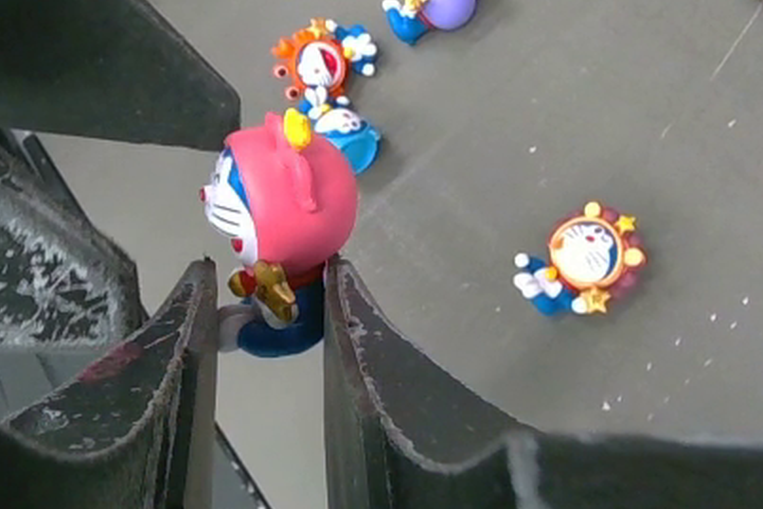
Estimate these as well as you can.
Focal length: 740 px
### Suppose the left side of the image were blacked out. Would the sun-faced toy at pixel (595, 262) be hidden?
no

### When adding a border on one side to centre the sun-faced toy, which side gets the border, right or left?
right

